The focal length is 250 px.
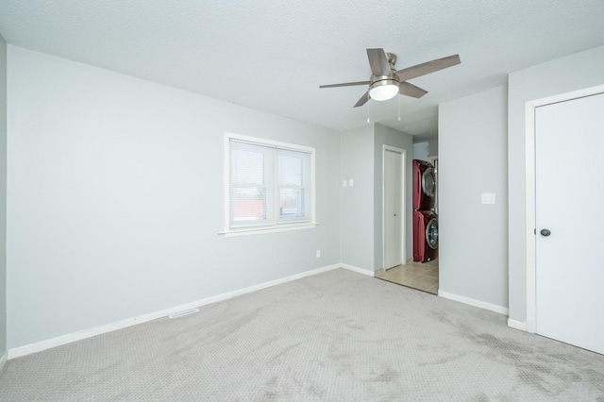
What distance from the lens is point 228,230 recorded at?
314 cm

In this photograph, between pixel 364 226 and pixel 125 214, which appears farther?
pixel 364 226

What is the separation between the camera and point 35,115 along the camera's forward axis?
205 cm

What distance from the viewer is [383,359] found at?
6.30ft

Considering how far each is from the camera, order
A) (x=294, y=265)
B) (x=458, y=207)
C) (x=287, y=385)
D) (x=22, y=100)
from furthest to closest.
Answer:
(x=294, y=265), (x=458, y=207), (x=22, y=100), (x=287, y=385)

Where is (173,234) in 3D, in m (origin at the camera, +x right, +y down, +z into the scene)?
(-1.42, 0.37, 2.73)

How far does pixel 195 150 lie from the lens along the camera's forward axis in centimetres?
289

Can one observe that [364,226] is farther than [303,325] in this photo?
Yes

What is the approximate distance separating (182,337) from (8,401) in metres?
1.03

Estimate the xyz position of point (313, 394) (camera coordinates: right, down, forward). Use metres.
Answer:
(0.07, 1.23, 1.57)

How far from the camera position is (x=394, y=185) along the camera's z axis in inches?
179

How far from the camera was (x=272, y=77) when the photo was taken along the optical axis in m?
2.51

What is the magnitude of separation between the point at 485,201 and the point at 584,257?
922 mm

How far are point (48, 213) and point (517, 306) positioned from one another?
14.2ft

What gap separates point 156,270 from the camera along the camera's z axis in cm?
262

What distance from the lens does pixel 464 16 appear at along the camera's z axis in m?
1.66

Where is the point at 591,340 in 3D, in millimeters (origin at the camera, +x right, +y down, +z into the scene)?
(2363, 1137, 2025)

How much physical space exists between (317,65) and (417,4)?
911 millimetres

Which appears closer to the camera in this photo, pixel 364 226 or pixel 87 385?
pixel 87 385

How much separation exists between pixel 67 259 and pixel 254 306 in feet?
5.96

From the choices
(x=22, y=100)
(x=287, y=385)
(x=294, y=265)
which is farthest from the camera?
(x=294, y=265)

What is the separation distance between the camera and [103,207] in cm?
234

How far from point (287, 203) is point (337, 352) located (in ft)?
7.45
